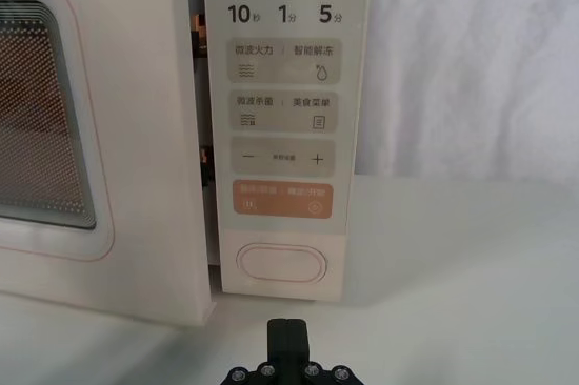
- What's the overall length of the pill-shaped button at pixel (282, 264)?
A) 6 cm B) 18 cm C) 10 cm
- A)
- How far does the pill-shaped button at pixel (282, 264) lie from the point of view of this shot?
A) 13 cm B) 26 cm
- B)
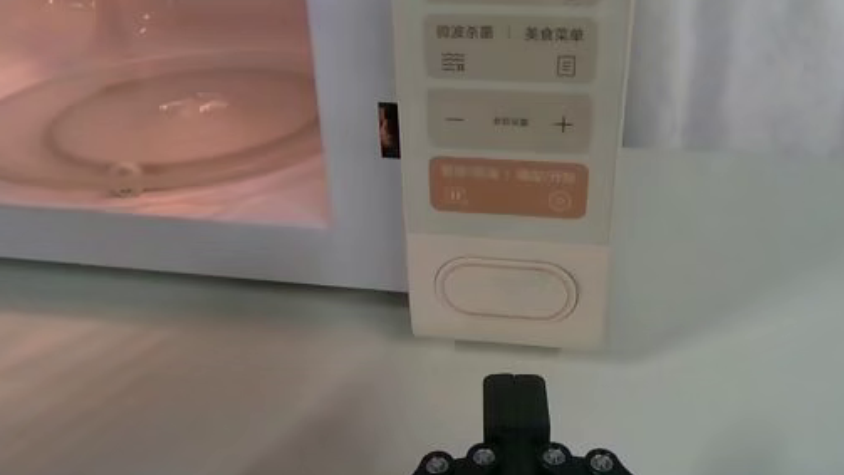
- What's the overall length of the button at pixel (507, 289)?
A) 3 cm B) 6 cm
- B)
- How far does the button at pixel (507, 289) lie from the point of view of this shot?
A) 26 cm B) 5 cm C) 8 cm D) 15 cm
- A)
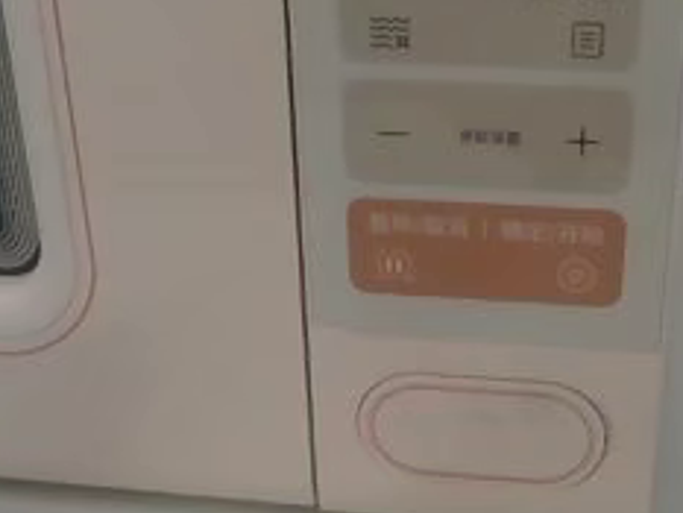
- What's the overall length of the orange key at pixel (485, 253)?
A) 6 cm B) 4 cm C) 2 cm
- A)
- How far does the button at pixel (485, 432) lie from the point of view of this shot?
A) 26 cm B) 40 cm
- A)
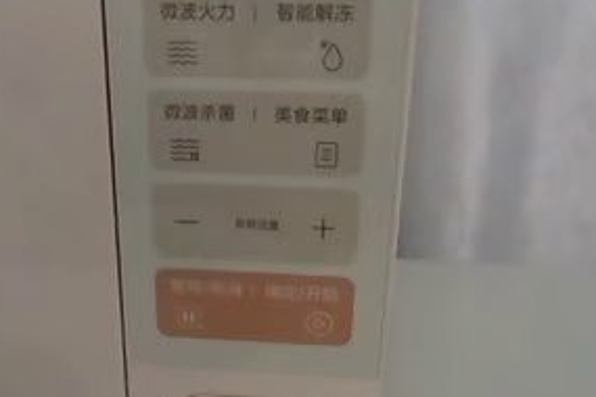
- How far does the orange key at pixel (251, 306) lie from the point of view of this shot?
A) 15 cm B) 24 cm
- B)
